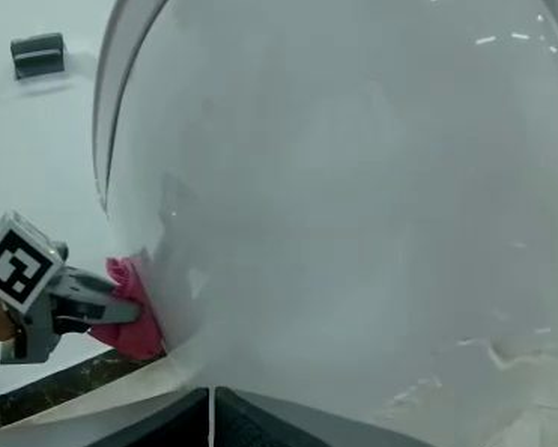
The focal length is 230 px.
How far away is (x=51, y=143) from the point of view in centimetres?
43.4

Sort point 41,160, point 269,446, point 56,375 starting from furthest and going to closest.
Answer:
1. point 41,160
2. point 56,375
3. point 269,446

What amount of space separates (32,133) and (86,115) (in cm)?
16.6

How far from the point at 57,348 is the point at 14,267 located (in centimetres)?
47.2

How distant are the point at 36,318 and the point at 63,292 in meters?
0.039

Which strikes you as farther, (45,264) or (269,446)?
(45,264)

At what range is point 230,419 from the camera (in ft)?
0.229

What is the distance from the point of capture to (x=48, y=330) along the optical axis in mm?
135

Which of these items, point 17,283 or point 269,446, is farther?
point 17,283

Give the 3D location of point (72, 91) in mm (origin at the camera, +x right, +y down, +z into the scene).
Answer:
(-572, -452, 492)

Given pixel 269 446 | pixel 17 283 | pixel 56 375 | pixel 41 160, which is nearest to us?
pixel 269 446

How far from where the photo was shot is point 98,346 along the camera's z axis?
402 mm

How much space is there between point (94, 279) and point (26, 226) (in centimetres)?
11.9

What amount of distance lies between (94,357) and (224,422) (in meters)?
0.596

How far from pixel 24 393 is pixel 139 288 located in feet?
1.777

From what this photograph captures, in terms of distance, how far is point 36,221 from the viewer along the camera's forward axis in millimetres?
375

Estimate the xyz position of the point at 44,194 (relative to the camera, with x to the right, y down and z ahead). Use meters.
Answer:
(-0.581, -0.115, 0.401)

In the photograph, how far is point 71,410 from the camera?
0.282m

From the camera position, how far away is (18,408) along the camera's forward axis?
0.654 ft

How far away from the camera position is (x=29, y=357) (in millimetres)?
119

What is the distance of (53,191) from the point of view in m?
0.419

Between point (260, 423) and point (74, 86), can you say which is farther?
point (74, 86)

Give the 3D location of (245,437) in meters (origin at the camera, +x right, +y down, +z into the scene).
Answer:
(-0.008, 0.080, 0.062)
